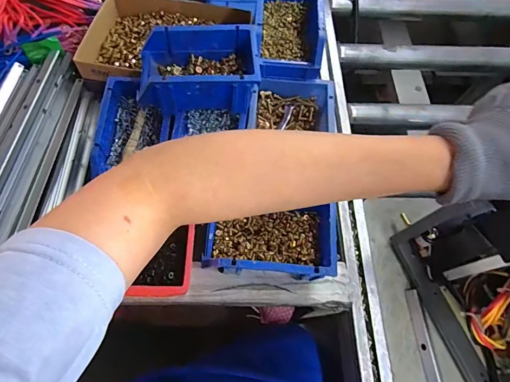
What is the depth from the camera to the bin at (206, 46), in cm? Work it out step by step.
Edge pixels: (141, 68), (260, 68)
Actual size parallel to the image plane ≈ 16.1 cm
Size in pixels = 260 - 141 = 119 px
Focal length ≈ 350 px
Depth = focal length * actual size / size in pixels = 350 * 16.1 / 119 = 47.4 cm
